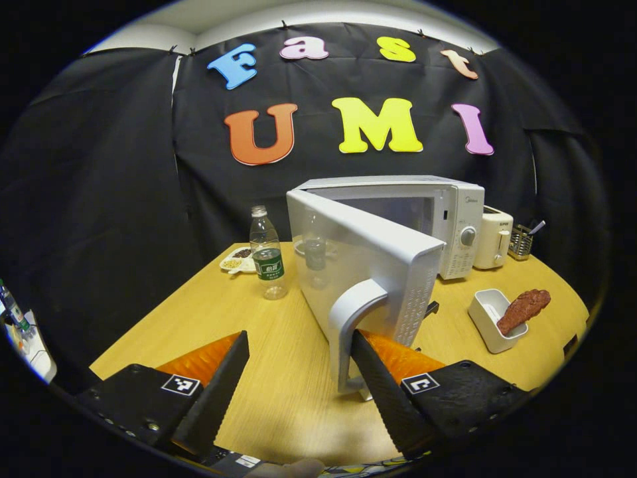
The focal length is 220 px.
What distance is the spot at pixel (268, 311) from the camera at? Answer in millimeters. Reply in plain English. Answer: The camera is separated from the spot at pixel (268, 311) by 387 mm.
Do you think the spot at pixel (324, 381) or the spot at pixel (306, 192) is closer to the camera? Reply in plain English. Answer: The spot at pixel (324, 381) and the spot at pixel (306, 192) differ in depth, and the closer of them is the spot at pixel (324, 381).
Depth to the spot at pixel (339, 366), please. Answer in millimeters. Reply in plain English. Answer: The camera sees the spot at pixel (339, 366) at a depth of 138 mm.
Which is closer: the spot at pixel (231, 324), the spot at pixel (235, 102)? Reply in plain English. Answer: When the spot at pixel (231, 324) and the spot at pixel (235, 102) are compared by distance to the camera, the closer is the spot at pixel (231, 324).
